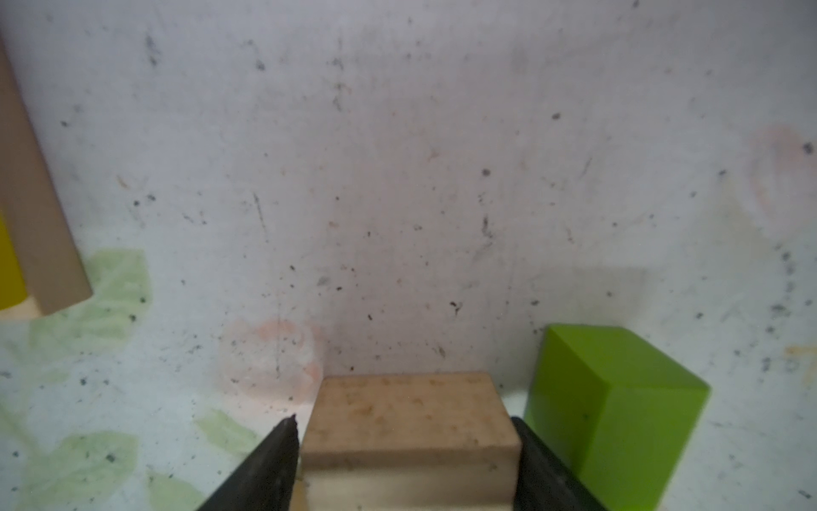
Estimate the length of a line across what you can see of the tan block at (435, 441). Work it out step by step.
Physical span ≈ 5.9 cm
Edge pixels: (303, 442), (519, 441)
Span in pixels = √((519 - 303)² + (442 - 441)²) = 216 px
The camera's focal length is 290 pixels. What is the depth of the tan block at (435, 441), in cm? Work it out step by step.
Distance = focal length × physical span / span in pixels = 290 × 5.9 / 216 = 7.9 cm
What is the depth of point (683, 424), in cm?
7.7
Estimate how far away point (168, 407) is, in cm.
10.6
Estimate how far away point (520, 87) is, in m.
0.077
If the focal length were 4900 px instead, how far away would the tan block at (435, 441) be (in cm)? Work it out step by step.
Distance = focal length × physical span / span in pixels = 4900 × 5.9 / 216 = 133.8 cm
